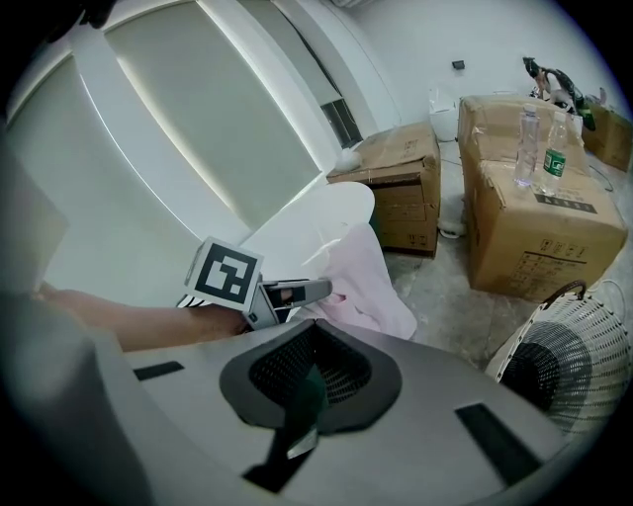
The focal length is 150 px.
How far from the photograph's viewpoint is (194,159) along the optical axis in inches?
24.16

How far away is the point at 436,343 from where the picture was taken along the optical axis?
1.448 ft

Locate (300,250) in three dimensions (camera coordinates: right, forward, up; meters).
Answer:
(-0.103, 0.833, -0.007)

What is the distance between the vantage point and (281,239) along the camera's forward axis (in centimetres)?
76.6

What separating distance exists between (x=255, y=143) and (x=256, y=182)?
0.261 meters

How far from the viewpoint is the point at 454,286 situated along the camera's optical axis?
0.534m

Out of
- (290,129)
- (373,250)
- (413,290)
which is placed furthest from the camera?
(290,129)

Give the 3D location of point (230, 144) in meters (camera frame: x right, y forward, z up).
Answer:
(-0.528, 0.715, 0.631)

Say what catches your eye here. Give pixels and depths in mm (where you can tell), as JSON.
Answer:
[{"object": "cloth", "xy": [368, 277], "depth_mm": 278}, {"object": "basket", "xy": [568, 346]}]

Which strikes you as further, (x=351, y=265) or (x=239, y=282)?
(x=351, y=265)

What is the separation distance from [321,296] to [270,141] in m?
1.082

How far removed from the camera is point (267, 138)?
84.7 centimetres

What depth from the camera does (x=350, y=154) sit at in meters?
0.584

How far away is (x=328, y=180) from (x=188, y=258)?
0.875 m

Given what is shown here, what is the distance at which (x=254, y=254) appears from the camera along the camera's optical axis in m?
0.159

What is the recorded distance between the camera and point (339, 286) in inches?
9.86

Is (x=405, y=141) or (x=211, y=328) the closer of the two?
(x=211, y=328)

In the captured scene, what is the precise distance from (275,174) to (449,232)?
1.145 meters
